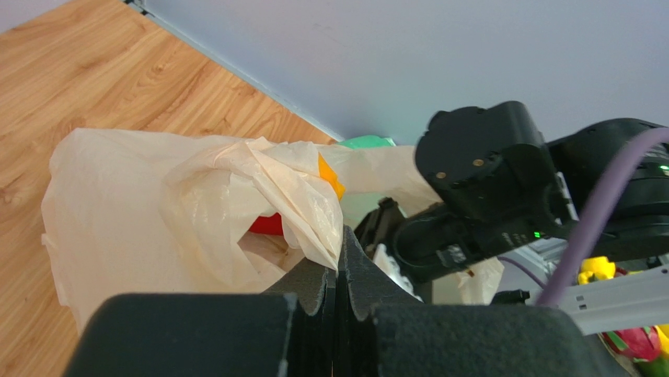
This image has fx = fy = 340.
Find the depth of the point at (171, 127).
Depth: 483 mm.
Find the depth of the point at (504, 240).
Depth: 233 mm.
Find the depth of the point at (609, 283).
Depth: 392 mm.
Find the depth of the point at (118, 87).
Depth: 470 mm.
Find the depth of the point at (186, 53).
Depth: 562 mm.
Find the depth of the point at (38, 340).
Depth: 311 mm.
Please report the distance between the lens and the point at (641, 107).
Depth: 528 mm.
